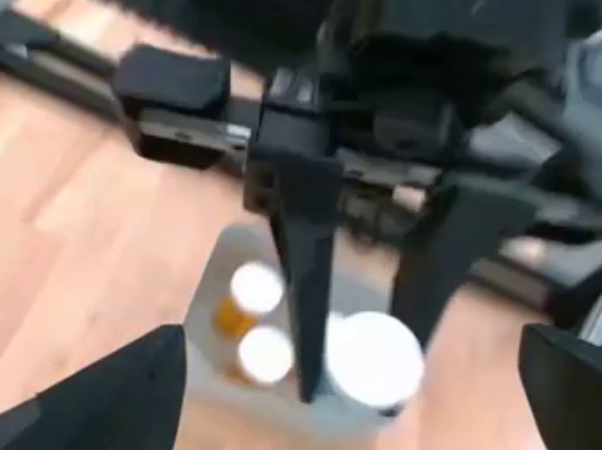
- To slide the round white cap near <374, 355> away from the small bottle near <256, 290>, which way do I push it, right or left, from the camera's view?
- right
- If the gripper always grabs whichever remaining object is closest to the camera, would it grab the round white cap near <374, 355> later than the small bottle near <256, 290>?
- no
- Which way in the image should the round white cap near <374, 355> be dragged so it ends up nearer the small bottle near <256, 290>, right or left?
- left
